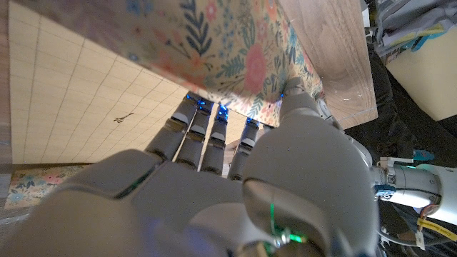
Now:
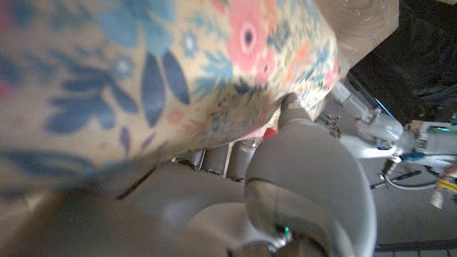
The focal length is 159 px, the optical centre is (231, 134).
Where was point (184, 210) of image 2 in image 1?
moved
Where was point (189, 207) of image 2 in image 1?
moved
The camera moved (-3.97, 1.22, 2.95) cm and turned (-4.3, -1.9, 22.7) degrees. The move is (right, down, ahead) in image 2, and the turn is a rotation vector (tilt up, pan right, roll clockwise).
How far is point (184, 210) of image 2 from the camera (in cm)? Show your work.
In image 1: it moved, so can't triangulate
Depth by eye ≈ 5.9 cm
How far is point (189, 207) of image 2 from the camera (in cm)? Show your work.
In image 1: it moved, so can't triangulate
Depth by eye ≈ 6.0 cm
